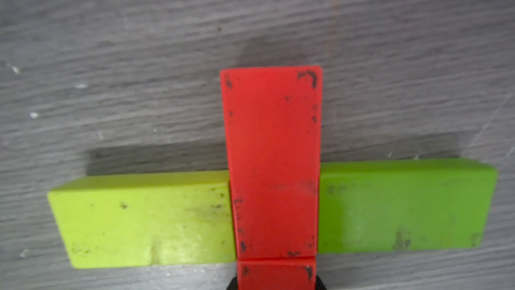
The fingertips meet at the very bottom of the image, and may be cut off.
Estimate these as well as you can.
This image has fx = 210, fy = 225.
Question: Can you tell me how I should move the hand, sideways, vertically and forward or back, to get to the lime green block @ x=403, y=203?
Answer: 0.043 m to the right; 0.045 m up; 0.003 m back.

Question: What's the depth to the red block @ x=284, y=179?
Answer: 0.065 m.

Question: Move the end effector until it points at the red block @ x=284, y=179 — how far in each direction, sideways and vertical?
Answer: 0.001 m to the right; 0.056 m up.

